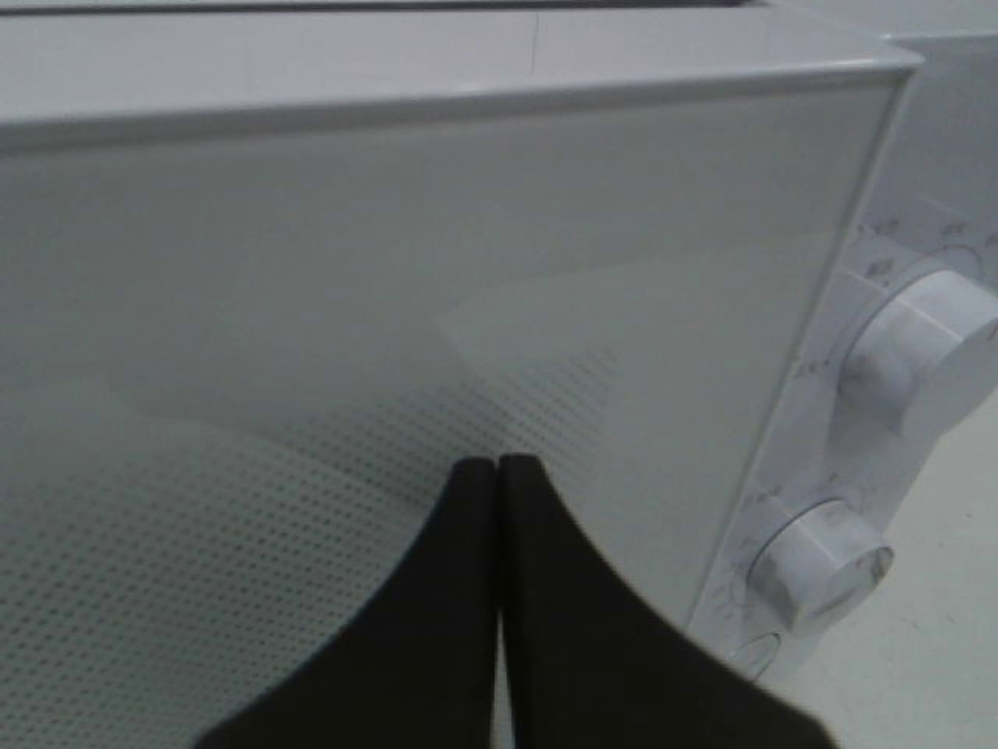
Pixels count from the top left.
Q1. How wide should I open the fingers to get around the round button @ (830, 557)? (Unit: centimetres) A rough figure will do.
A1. The round button @ (830, 557) is roughly 3 centimetres across.

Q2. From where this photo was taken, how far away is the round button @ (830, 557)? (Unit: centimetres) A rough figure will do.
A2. From the viewpoint of this photo, the round button @ (830, 557) is 20 centimetres away.

